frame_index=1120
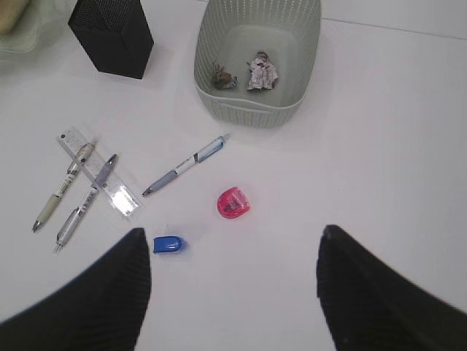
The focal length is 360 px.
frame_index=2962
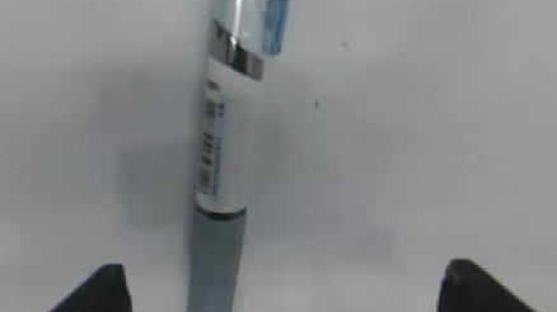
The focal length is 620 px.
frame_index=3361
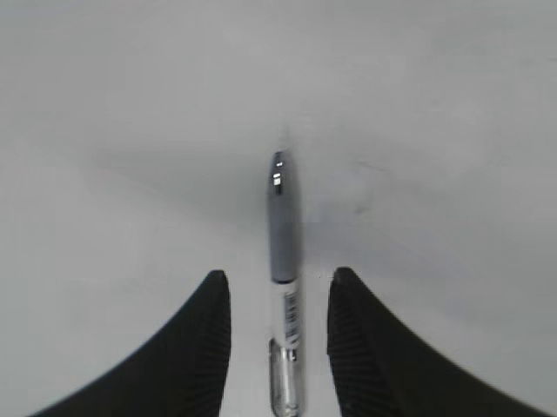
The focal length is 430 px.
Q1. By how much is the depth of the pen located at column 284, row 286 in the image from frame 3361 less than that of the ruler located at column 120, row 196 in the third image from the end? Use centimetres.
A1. 30.7 cm

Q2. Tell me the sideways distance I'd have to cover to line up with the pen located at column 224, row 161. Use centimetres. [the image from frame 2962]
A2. 1.2 cm left

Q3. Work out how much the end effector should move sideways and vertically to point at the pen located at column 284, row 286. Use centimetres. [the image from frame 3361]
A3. 0.4 cm right, 4.4 cm down

